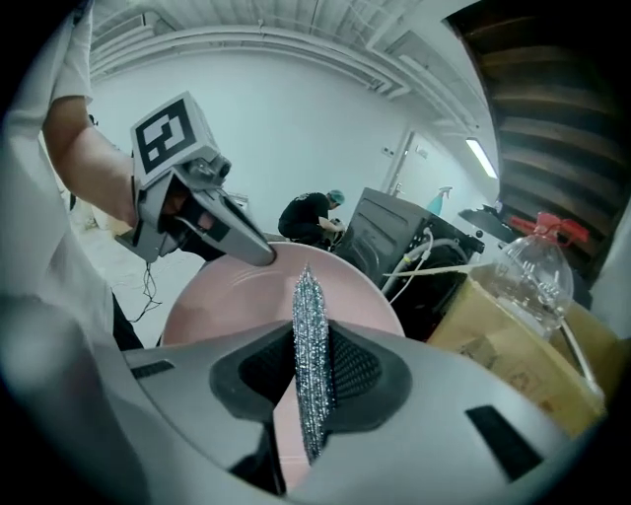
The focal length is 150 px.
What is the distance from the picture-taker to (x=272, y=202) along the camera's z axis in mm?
2011

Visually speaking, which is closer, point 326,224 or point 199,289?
point 199,289

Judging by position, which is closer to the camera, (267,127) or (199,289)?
(199,289)

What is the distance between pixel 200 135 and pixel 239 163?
6.919 ft

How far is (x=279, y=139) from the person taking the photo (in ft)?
5.264

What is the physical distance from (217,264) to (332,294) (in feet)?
0.450

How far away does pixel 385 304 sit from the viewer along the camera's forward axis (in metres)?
0.125

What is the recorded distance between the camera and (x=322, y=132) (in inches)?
64.11

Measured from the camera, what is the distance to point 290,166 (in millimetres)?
1797

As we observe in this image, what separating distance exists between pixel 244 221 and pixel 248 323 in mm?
123

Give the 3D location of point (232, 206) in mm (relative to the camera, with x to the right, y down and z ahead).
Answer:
(-96, -47, 154)

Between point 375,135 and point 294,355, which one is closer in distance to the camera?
point 294,355

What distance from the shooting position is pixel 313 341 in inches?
3.18

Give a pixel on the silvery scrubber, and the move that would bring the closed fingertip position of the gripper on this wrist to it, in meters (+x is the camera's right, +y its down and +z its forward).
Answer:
(312, 335), offset (0.004, 0.000, -0.024)

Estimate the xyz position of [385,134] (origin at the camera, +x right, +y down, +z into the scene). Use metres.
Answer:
(0.981, -1.606, 1.694)

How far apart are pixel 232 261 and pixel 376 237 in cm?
65.2

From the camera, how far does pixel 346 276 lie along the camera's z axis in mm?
151

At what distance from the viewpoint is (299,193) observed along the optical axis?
2002 millimetres
